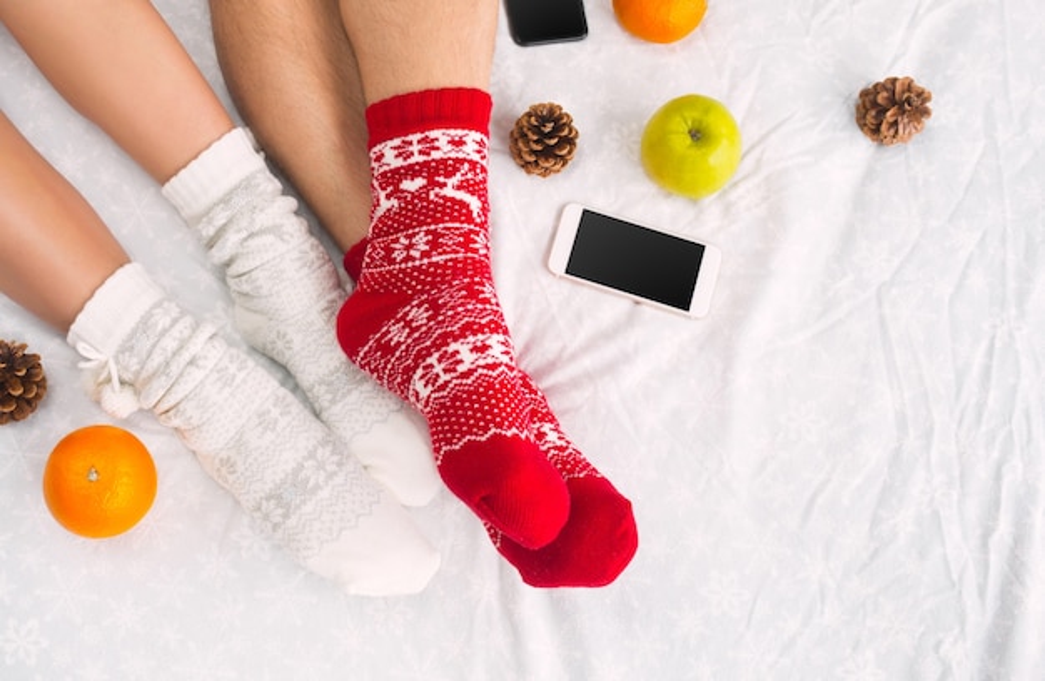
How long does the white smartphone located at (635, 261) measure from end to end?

0.136 m

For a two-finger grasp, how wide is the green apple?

0.079 m

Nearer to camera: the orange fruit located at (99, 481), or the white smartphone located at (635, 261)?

the orange fruit

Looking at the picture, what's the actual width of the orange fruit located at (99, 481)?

0.082 m

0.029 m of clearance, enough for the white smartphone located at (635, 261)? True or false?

false

